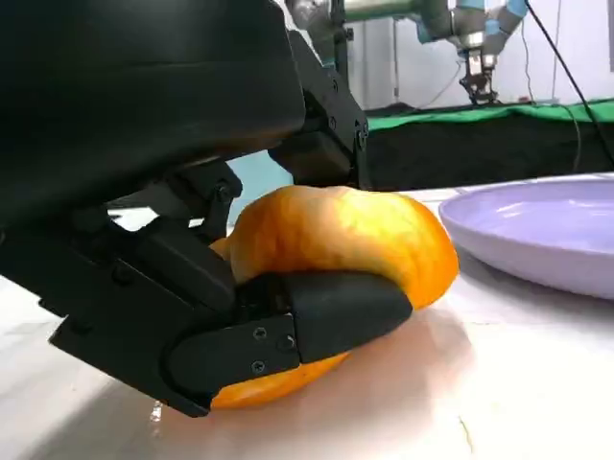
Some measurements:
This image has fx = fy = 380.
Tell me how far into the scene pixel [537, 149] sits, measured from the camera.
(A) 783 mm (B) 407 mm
A
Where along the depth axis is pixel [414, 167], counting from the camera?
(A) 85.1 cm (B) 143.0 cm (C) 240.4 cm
A
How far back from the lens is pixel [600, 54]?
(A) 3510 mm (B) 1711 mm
B
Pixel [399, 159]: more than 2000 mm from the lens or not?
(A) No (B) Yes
A
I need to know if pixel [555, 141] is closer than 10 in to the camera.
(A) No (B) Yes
A
